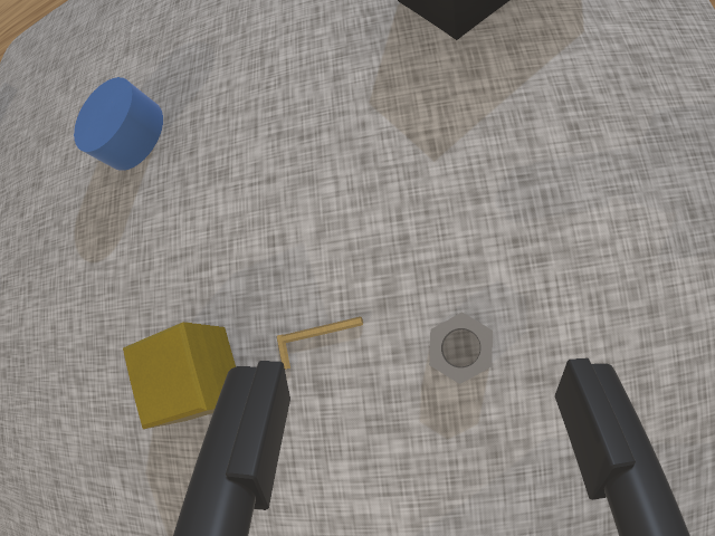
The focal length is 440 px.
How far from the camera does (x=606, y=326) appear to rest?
0.129 m

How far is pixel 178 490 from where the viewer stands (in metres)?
0.155

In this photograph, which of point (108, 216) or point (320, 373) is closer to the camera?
point (320, 373)

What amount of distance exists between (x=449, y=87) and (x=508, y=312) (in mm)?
88

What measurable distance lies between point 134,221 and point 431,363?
14.4 cm

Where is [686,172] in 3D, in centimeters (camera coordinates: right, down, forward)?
(12.2, -3.6, 12.9)

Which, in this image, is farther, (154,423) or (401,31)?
(401,31)

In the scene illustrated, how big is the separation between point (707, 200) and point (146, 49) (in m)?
0.278

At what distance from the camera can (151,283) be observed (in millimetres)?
175

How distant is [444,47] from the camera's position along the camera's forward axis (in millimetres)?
162

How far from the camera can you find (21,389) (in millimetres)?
189

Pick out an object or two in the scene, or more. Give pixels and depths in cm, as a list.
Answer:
- nut (441, 334): 13.2 cm
- cube (178, 372): 13.1 cm
- hex key (313, 333): 15.0 cm
- cylinder (118, 124): 16.6 cm

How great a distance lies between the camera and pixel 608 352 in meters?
0.127

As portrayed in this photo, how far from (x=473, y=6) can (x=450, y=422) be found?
154 millimetres

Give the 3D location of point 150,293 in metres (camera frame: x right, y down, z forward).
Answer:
(-0.089, 0.011, 0.174)

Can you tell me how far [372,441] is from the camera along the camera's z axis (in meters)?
0.141

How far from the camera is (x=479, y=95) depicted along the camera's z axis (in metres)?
0.154

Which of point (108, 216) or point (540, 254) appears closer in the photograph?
point (540, 254)
